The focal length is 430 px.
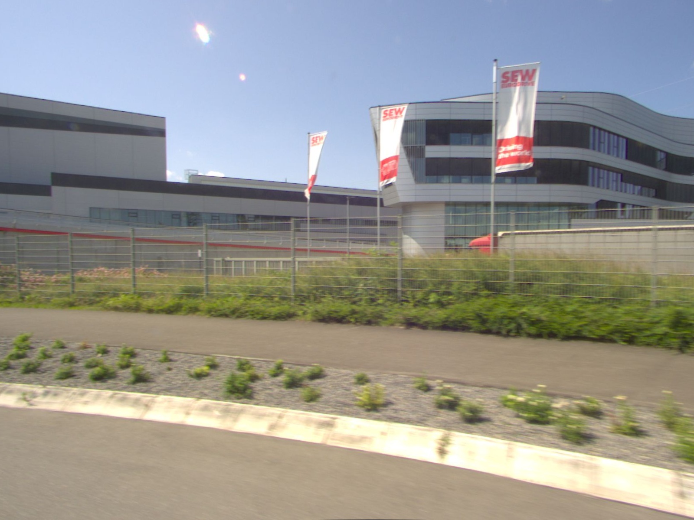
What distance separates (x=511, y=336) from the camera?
6.84 m

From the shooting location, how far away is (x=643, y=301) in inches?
266

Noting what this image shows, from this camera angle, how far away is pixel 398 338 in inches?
274

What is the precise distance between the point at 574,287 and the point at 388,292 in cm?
355

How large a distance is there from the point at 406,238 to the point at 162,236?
1609 inches

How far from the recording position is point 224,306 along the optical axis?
9704mm

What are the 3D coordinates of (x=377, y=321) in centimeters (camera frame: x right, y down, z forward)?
(60, 115, 821)

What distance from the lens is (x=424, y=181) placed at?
155ft

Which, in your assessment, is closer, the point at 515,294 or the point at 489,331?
the point at 489,331

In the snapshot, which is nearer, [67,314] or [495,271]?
[495,271]

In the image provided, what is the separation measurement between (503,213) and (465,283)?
5.23 ft

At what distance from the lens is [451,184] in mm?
46866

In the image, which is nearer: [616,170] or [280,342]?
[280,342]

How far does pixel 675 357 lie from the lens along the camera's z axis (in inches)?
210

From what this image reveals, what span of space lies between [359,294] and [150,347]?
3999mm

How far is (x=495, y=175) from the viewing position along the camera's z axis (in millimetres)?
17167

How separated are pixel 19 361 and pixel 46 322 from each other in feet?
13.1

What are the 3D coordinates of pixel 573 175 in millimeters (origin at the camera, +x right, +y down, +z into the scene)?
(25630, -9156, 46929)

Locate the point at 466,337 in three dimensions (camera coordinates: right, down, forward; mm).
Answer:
(1982, 1229, 6925)

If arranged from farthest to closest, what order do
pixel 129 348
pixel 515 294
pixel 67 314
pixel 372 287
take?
pixel 67 314
pixel 372 287
pixel 515 294
pixel 129 348

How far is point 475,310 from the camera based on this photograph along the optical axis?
23.4 ft

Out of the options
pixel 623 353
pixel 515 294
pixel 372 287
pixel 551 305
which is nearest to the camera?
pixel 623 353

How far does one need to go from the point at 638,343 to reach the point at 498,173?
39.8 ft
